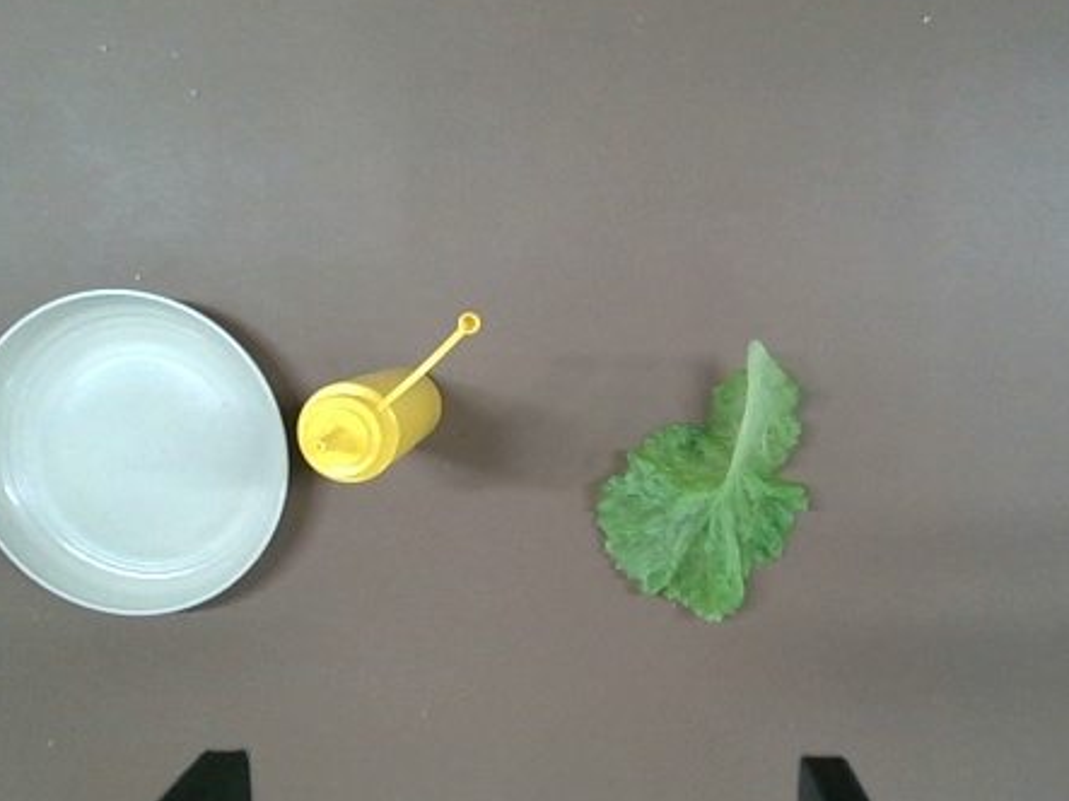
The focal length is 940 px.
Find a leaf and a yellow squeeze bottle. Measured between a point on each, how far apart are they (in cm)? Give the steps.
Leaf: pixel (698, 512), depth ≈ 56.2 cm
Yellow squeeze bottle: pixel (360, 423), depth ≈ 42.3 cm
Gap across the image ≈ 17.6 cm
Depth gap = 56.2 - 42.3 = 13.9 cm
Total distance = sqrt(gap across the image^2 + depth gap^2) = sqrt(17.6^2 + 13.9^2) = 22.4 cm
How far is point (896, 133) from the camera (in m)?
0.548
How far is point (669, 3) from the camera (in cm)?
54.0
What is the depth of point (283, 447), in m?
0.559
